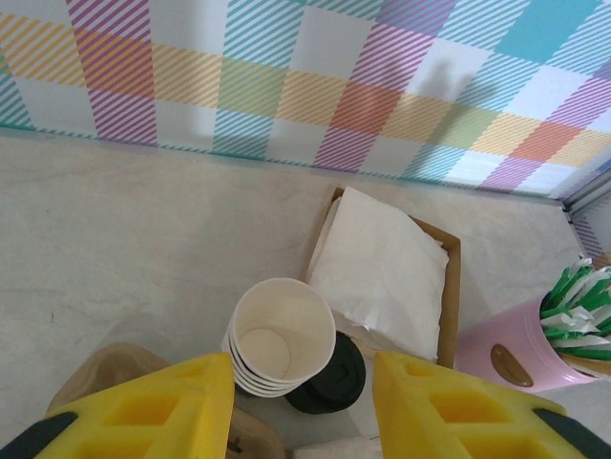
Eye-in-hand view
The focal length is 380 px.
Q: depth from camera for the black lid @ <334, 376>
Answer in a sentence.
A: Measured from the camera, the black lid @ <334, 376> is 16.1 inches away.
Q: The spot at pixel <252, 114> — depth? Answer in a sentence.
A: The spot at pixel <252, 114> appears at a camera distance of 22.4 inches.
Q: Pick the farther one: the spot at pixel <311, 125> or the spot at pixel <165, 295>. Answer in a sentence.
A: Measured from the camera, the farther of the spot at pixel <311, 125> and the spot at pixel <165, 295> is the spot at pixel <311, 125>.
